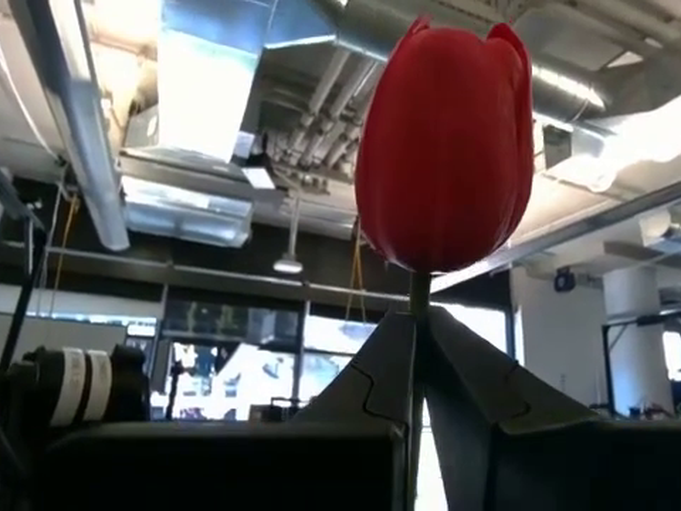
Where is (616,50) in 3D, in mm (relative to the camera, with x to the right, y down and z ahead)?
(1441, -1072, 2252)

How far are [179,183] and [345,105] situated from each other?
1.485 metres

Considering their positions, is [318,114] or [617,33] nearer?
[617,33]

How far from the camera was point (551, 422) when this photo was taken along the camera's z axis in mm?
55

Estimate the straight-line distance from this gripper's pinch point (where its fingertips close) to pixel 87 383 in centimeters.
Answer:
29.6

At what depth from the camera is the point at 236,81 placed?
89.34 inches

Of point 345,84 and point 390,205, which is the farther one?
point 345,84

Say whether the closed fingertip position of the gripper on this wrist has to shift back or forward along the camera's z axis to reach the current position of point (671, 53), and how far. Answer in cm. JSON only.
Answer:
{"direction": "forward", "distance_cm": 196.4}

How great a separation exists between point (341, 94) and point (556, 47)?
1215mm

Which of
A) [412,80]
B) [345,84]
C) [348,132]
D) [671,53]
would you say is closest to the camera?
[412,80]

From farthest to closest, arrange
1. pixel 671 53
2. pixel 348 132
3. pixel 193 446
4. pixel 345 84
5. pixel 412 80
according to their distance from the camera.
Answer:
pixel 348 132
pixel 345 84
pixel 671 53
pixel 412 80
pixel 193 446

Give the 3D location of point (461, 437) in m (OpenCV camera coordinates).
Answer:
(0.020, 0.030, 0.073)

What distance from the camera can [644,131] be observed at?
2315mm

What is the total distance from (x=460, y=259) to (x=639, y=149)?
119.21 inches

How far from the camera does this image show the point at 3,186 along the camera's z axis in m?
1.763

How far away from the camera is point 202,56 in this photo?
2.138 meters

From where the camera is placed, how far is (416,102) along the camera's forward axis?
8.9 cm

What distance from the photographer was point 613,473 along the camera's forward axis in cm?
3.5

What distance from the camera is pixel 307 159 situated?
3.386m

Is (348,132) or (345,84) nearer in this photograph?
(345,84)

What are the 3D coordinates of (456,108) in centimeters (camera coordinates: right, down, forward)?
(2.3, -2.9, 8.8)

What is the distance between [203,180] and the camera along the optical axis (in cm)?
360.4

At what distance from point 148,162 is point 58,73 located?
5.231 feet

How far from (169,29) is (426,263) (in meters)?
2.307

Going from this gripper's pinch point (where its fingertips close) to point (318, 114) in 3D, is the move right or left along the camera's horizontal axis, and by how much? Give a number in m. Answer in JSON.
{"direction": "left", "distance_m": 0.152}

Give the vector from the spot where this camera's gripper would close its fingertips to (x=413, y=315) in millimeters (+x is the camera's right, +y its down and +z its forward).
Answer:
(-5, -4, -10)

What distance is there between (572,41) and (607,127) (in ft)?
1.585
